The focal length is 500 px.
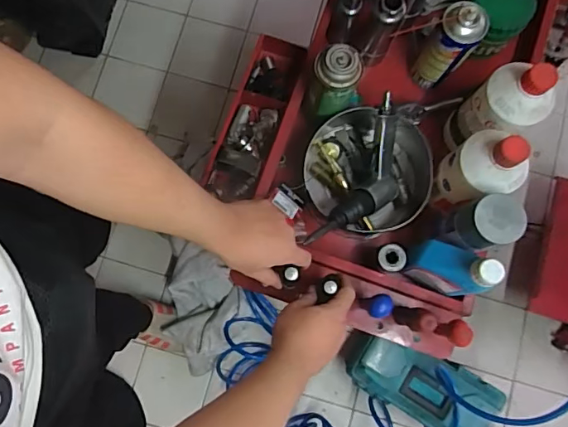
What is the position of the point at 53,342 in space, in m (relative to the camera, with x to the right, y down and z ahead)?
(-0.206, 0.114, 0.429)

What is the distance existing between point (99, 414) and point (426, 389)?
0.862 metres

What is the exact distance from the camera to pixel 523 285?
1498 millimetres

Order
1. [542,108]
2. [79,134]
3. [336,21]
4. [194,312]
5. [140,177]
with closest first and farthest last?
[79,134]
[140,177]
[542,108]
[336,21]
[194,312]

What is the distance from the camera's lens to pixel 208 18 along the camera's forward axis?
1616 mm

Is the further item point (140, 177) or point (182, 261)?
point (182, 261)

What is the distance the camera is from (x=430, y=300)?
758 millimetres

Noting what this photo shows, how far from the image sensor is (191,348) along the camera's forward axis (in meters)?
1.307

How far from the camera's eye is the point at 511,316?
1.496m

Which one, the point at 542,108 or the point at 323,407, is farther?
the point at 323,407

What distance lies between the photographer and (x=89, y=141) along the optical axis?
35.8 centimetres

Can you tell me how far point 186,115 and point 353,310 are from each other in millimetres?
1036

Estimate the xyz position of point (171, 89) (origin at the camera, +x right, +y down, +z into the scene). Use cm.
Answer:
(-36.5, -40.3, 158.9)

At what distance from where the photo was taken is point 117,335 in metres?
1.166

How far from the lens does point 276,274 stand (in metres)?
0.640

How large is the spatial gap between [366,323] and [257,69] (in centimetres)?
44.8

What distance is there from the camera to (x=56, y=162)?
35.7 centimetres

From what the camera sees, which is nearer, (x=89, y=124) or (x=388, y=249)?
(x=89, y=124)

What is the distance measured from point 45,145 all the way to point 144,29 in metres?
1.396

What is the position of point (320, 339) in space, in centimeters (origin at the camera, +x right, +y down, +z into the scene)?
(4.0, 14.3, 56.9)

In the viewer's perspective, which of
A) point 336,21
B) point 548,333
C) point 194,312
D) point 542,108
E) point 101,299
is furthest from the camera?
point 548,333

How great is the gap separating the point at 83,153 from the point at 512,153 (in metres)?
0.503

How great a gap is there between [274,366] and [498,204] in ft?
1.104
